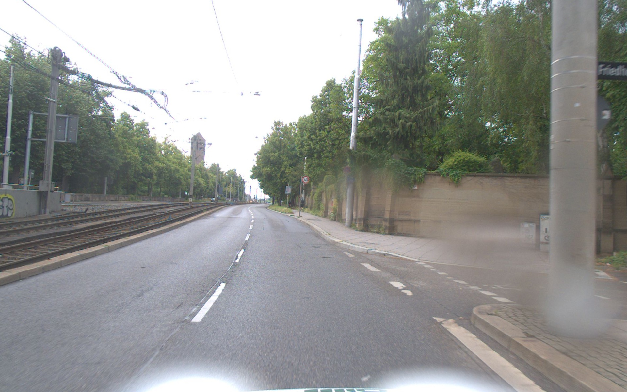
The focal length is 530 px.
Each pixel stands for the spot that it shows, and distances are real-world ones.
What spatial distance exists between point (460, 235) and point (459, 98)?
7691 millimetres

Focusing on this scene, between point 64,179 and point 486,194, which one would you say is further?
point 64,179

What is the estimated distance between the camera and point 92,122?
62.0m

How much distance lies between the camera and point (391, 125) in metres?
24.9

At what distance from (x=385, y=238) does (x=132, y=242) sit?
31.1 ft

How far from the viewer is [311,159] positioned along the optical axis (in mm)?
65500

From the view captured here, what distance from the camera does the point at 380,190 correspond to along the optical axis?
2481 cm

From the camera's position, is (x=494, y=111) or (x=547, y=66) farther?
(x=494, y=111)

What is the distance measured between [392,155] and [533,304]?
61.5 ft

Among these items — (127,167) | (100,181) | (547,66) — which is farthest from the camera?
(127,167)

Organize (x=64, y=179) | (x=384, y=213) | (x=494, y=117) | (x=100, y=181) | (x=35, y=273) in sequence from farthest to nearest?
(x=100, y=181) > (x=64, y=179) > (x=384, y=213) > (x=494, y=117) > (x=35, y=273)

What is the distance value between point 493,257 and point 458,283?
606 cm

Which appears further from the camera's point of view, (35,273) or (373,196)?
(373,196)

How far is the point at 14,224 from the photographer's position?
65.7 ft

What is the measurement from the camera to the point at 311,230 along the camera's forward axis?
84.9 ft

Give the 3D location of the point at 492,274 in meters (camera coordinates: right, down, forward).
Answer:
(3.96, 1.78, 12.01)

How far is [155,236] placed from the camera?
1821 cm

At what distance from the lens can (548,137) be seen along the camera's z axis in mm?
22061

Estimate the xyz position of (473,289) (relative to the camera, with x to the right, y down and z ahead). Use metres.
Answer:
(2.75, 1.64, 9.34)

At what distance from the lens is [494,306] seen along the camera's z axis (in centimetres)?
704

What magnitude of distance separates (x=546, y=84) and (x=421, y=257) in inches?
395

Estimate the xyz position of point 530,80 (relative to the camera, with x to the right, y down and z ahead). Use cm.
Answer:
(862, -434, 2147)

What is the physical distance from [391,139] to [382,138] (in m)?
1.70
